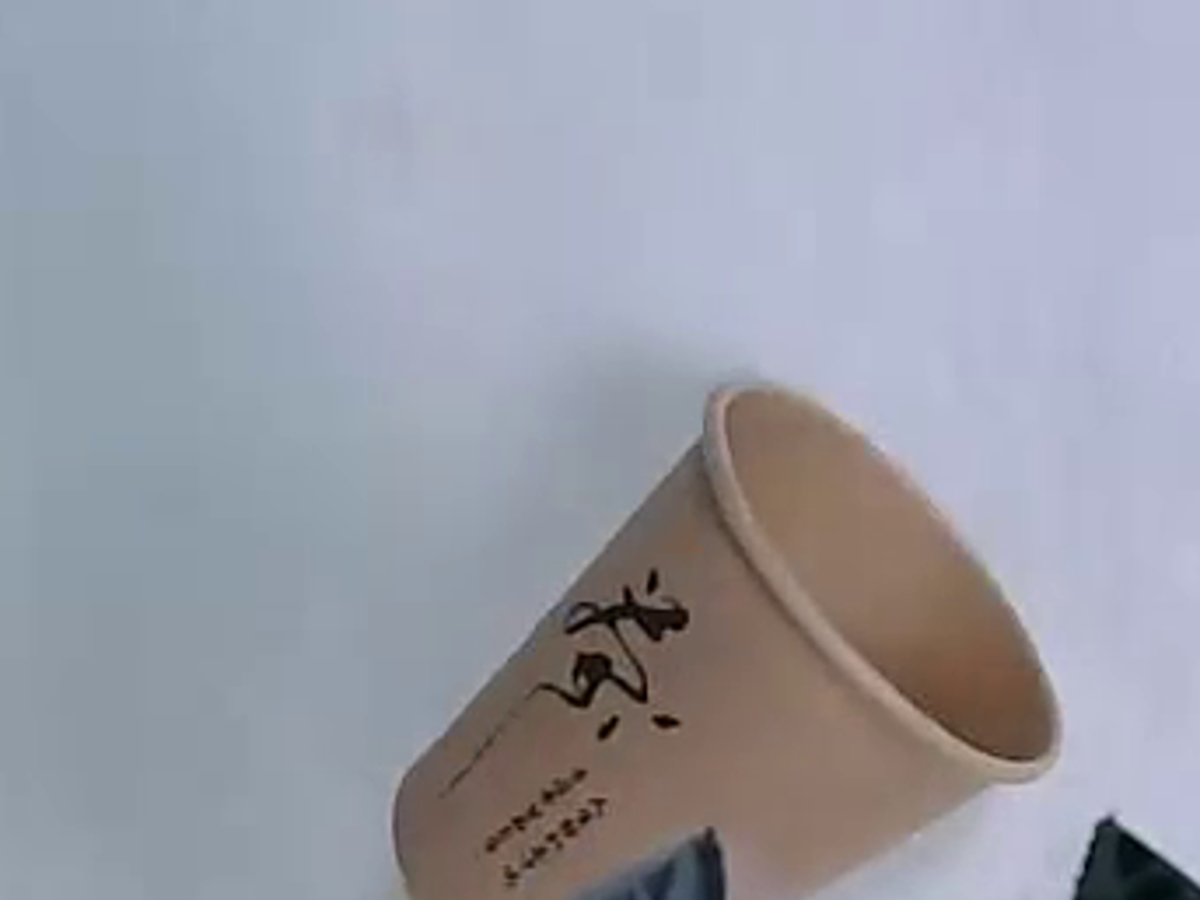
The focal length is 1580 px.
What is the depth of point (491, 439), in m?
0.29
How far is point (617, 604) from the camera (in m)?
0.22
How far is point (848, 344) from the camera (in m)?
0.27
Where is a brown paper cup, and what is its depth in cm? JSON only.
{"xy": [788, 663], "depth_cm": 20.4}
